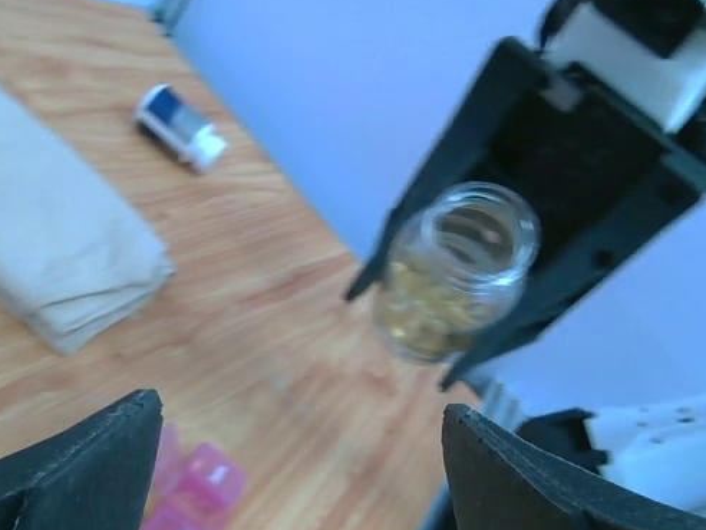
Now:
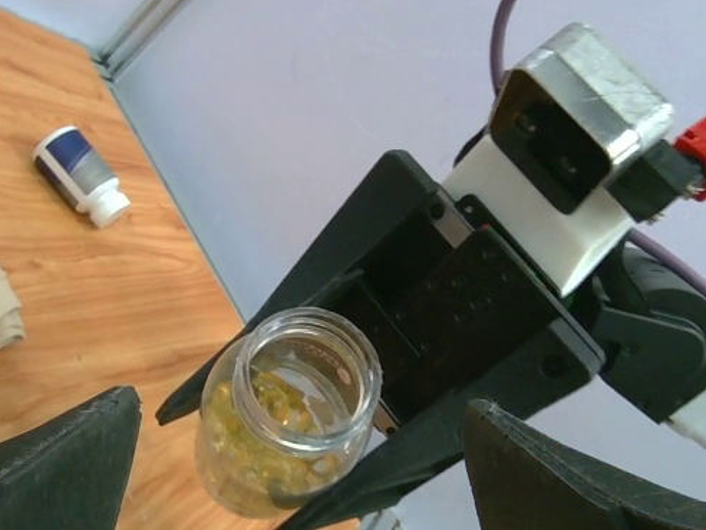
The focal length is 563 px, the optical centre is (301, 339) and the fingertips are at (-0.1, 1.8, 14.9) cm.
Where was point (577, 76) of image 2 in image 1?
out of view
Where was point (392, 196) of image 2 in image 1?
[506, 77]
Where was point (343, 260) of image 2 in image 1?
[472, 142]
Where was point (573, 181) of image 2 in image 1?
[668, 29]
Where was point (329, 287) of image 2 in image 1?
[463, 167]
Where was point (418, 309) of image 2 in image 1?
[536, 173]
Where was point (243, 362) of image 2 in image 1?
[432, 227]
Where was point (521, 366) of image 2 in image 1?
[639, 201]
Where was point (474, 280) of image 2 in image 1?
[586, 137]
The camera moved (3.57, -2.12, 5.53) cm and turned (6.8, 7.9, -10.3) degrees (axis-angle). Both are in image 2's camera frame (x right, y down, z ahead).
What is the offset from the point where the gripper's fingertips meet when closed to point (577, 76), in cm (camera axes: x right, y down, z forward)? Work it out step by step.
Same point in image 1: out of view, so can't triangulate
Depth by eye: about 15.5 cm
Right of the camera = (x - centre x) * depth / focal length = (577 - 301) * 15.5 / 563 = 7.6 cm
Down from the camera = (y - centre y) * depth / focal length = (76 - 339) * 15.5 / 563 = -7.2 cm
Offset = (right, down, depth) - fingertips = (7.6, -7.2, 15.5) - (-0.1, 1.8, 14.9) = (7.7, -9.0, 0.6) cm
Is that point where the fingertips would close? no
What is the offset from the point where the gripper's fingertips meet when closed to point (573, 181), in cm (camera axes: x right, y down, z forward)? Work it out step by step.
Same point in image 1: (668, 29)
Lens distortion: too large to triangulate
Depth by eye: about 17.4 cm
Right of the camera = (x - centre x) * depth / focal length = (573 - 301) * 17.4 / 563 = 8.4 cm
Down from the camera = (y - centre y) * depth / focal length = (181 - 339) * 17.4 / 563 = -4.9 cm
Offset = (right, down, depth) - fingertips = (8.4, -4.9, 17.4) - (-0.1, 1.8, 14.9) = (8.5, -6.7, 2.5) cm
Is that point where the fingertips would close? no
